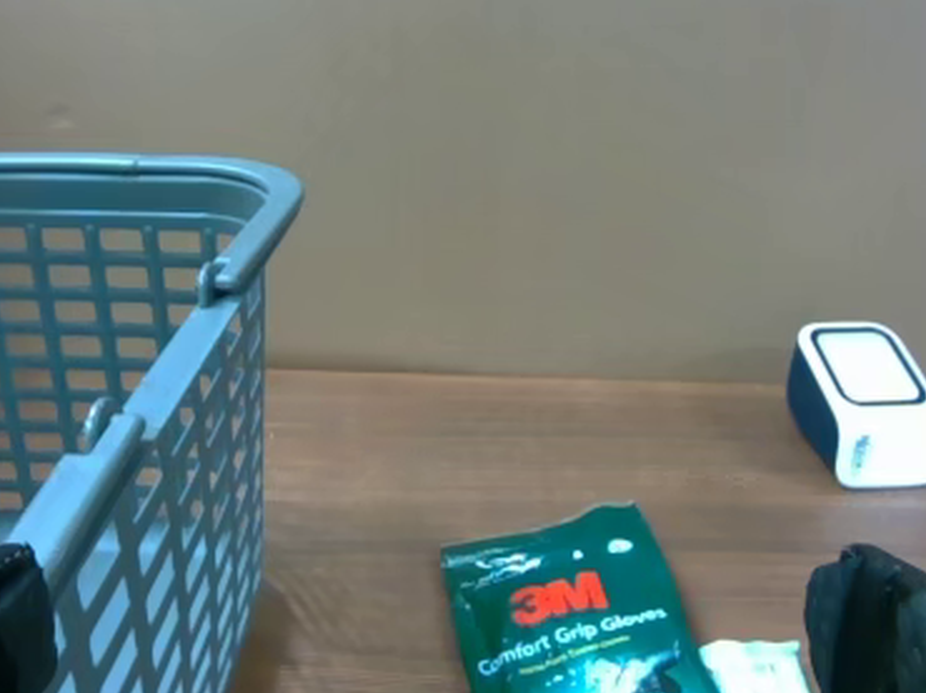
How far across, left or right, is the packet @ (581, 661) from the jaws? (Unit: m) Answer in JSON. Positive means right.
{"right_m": 0.076}

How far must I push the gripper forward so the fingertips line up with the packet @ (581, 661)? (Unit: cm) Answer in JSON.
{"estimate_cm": 24.1}

